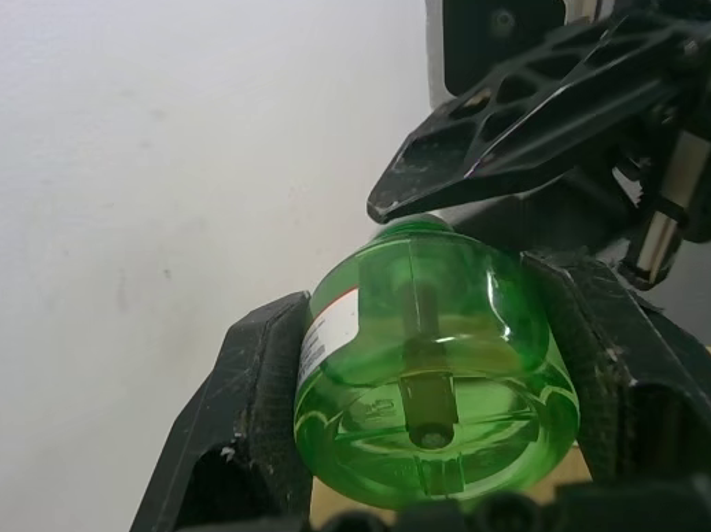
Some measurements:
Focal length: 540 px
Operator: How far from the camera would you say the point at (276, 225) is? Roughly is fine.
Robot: 36 centimeters
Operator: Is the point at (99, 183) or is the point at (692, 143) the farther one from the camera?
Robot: the point at (99, 183)
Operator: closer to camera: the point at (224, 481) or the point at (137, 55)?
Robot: the point at (224, 481)
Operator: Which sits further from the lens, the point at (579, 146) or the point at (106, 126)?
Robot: the point at (106, 126)
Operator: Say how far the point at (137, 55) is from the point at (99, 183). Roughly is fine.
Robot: 6 centimeters
